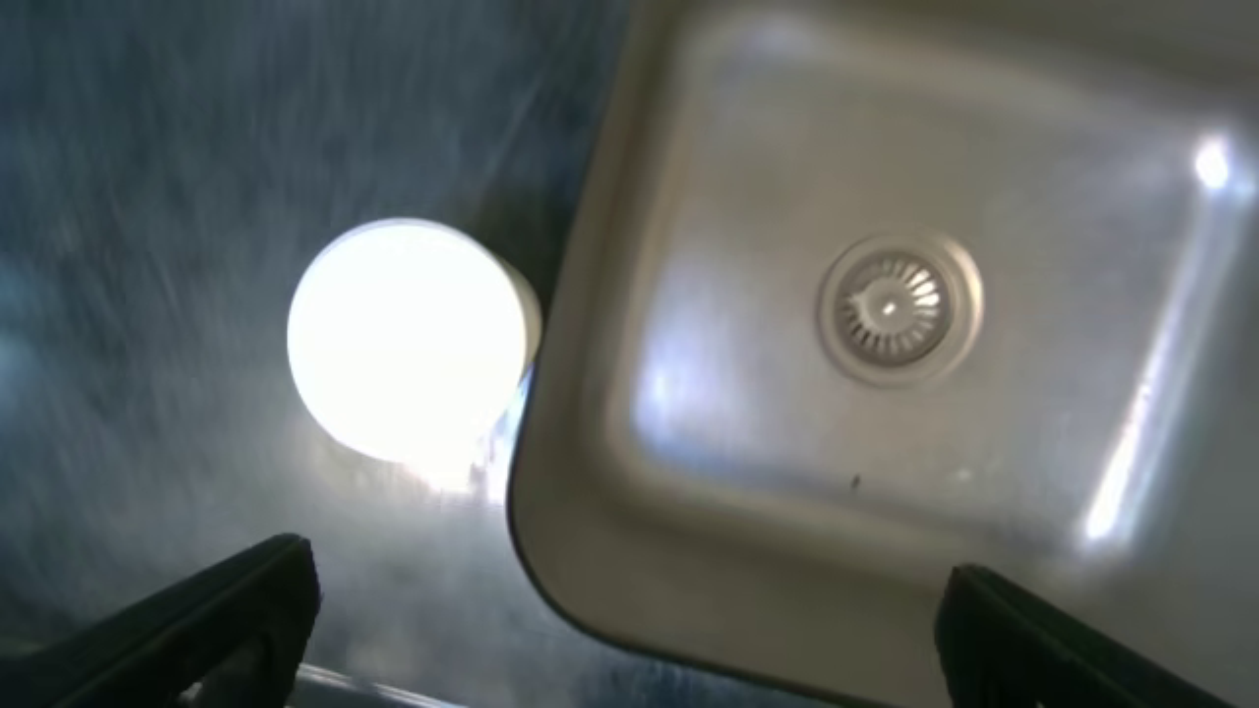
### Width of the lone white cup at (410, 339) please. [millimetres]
76 millimetres

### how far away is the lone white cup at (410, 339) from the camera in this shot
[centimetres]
20.3 centimetres

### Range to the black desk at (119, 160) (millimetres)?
286 millimetres

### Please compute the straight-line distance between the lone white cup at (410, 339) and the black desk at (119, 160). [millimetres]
197 millimetres

